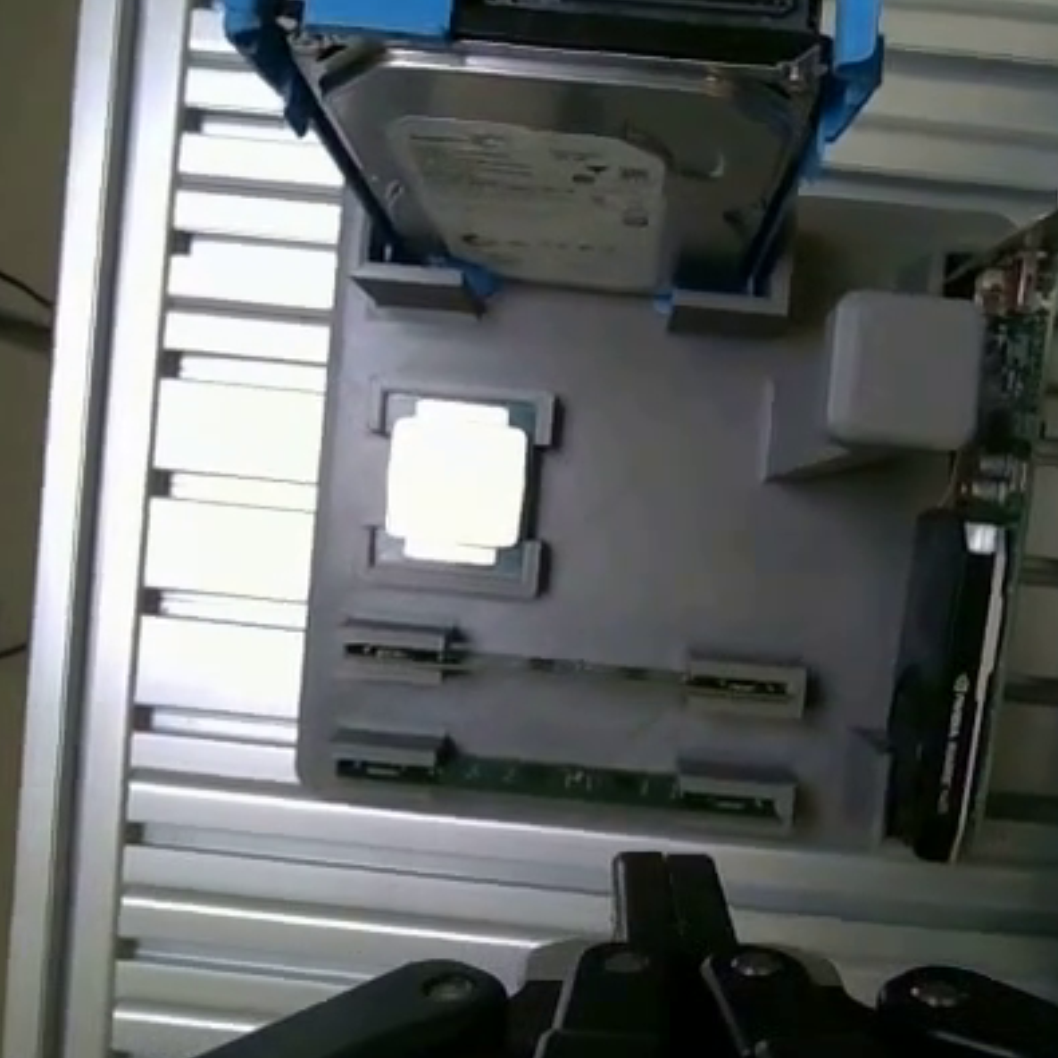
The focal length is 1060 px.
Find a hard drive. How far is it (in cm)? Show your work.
Pixel: (534, 124)
Endpoints: (278, 87), (827, 141)
Size in pixels = √((827 - 278)² + (141 - 87)²) = 552 px
Real size ≈ 10.9 cm
Depth = focal length · real size / size in pixels = 1060 · 10.9 / 552 = 20.9 cm
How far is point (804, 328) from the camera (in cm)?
33.4
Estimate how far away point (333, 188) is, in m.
0.347
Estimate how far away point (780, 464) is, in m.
0.309
